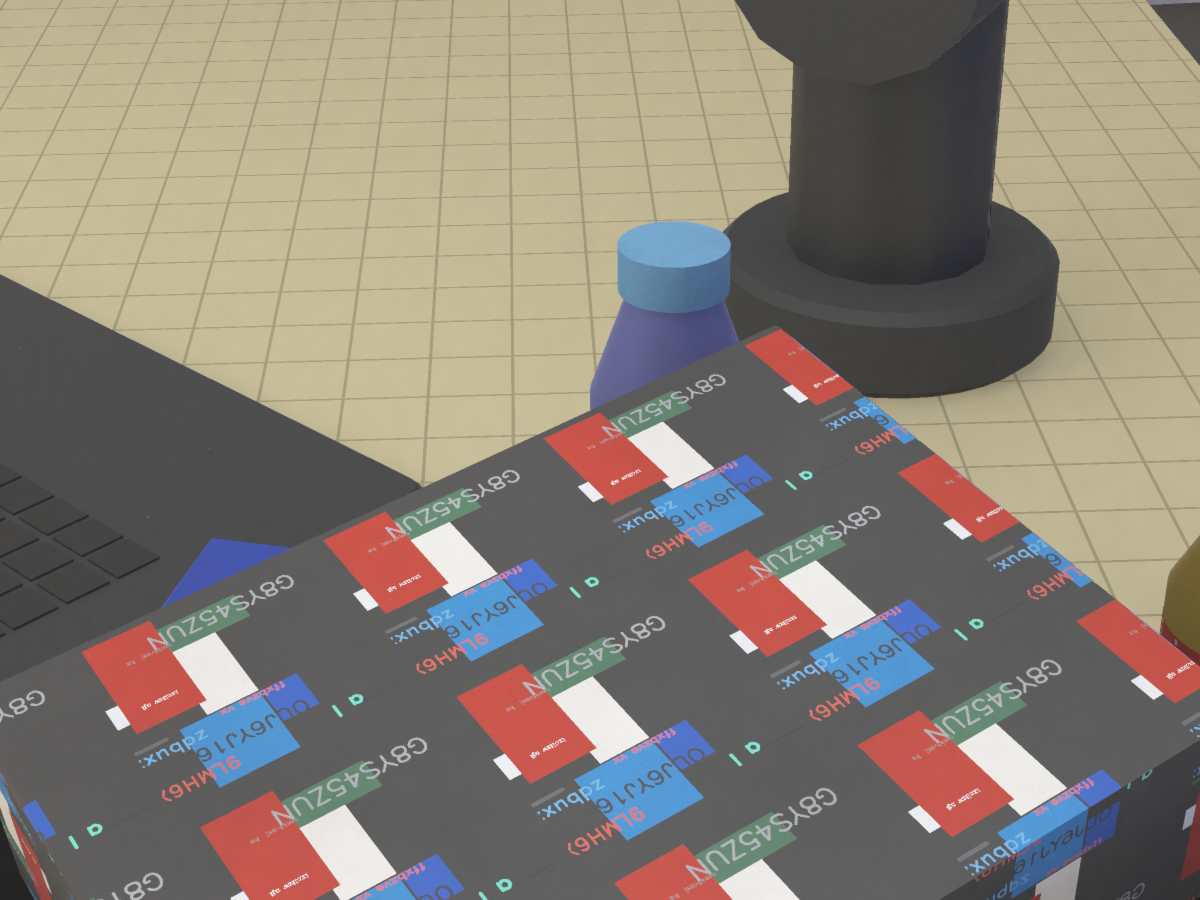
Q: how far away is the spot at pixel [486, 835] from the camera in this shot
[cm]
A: 41.4 cm
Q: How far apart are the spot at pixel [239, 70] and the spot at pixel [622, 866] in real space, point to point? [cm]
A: 78.1 cm
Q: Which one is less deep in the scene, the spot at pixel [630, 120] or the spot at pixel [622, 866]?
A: the spot at pixel [622, 866]
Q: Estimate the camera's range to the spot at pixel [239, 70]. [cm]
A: 111.3 cm
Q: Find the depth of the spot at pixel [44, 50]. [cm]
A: 114.3 cm
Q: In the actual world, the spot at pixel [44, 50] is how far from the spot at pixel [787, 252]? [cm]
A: 50.2 cm
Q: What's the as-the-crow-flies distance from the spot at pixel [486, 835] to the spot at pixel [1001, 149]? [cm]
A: 66.6 cm
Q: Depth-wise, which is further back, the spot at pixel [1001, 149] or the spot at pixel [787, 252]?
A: the spot at pixel [1001, 149]
